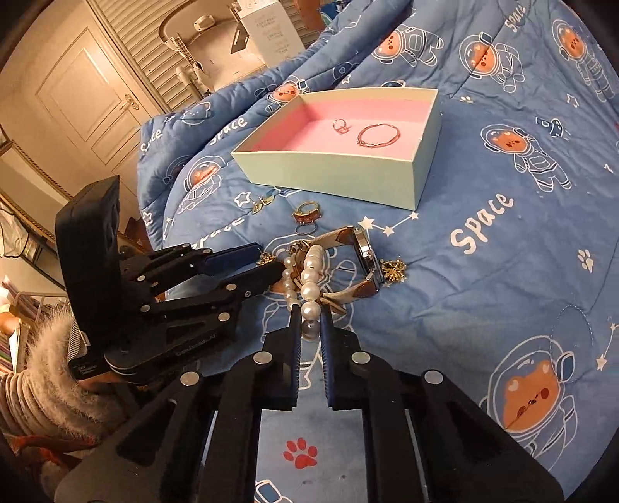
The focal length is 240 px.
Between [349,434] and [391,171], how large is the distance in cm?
16.9

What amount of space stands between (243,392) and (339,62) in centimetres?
43.0

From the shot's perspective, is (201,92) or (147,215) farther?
(201,92)

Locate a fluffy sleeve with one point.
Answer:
[66, 372]

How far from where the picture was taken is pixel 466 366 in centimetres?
10.2

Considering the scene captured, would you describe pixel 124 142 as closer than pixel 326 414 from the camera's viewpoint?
No

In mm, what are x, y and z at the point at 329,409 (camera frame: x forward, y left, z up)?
(113, -12, -91)

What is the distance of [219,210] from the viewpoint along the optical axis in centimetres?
26.6

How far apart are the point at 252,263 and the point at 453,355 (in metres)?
0.174

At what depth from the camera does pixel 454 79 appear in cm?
23.2

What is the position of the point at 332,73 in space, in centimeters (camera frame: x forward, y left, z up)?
(31.5, -3.9, 29.2)

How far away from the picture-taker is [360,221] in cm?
18.9

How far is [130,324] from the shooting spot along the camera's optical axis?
0.105 metres

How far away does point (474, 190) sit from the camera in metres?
0.160

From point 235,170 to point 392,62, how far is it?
0.953 feet

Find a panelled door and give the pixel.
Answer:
(89, 93)

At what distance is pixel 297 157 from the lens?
195 mm

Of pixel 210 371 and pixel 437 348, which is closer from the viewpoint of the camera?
pixel 437 348

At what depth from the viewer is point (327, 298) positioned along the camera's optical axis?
0.481 ft
